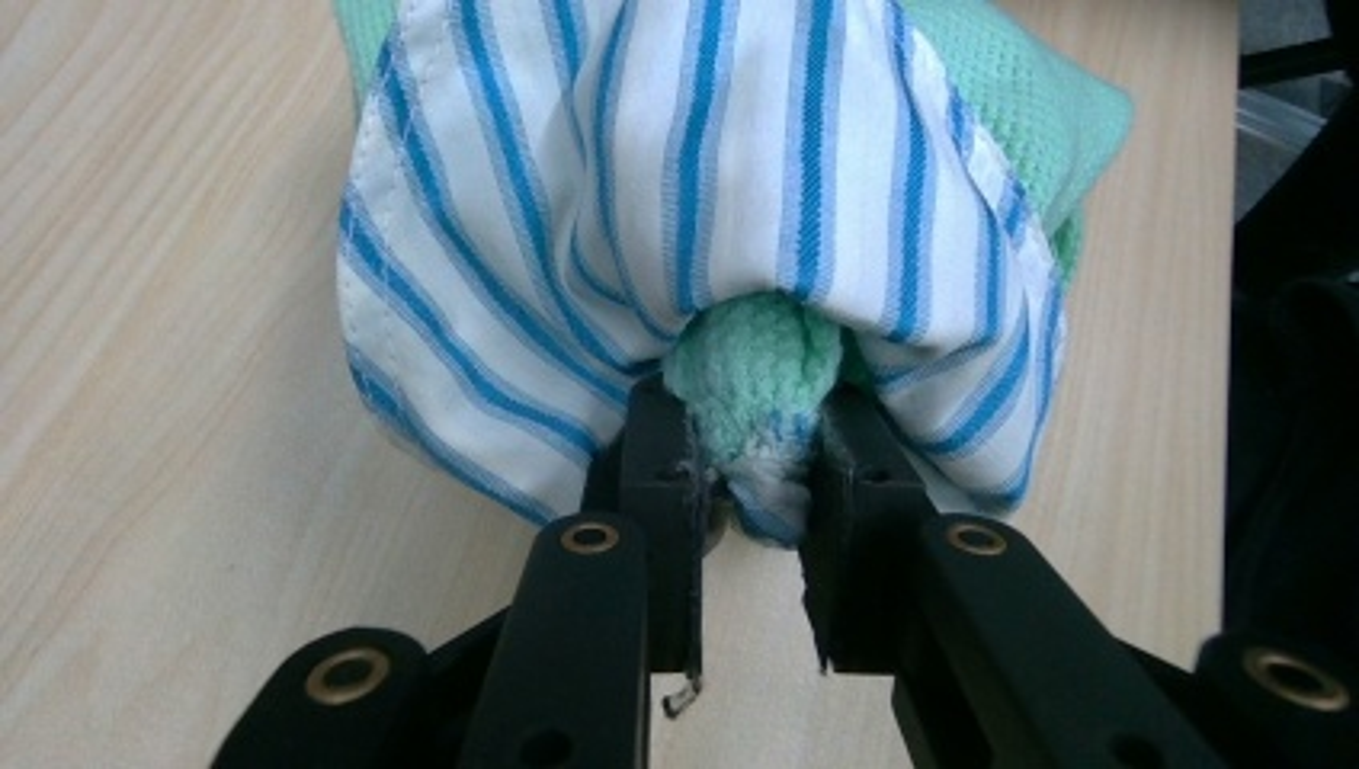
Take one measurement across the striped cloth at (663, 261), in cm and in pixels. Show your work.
Actual size ≈ 9.2 cm
Edge pixels: (338, 261), (1052, 261)
Size in the image = 1052 − 338 = 714 px
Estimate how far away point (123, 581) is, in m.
0.146
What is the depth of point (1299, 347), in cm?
29.4
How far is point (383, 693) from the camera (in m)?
0.055
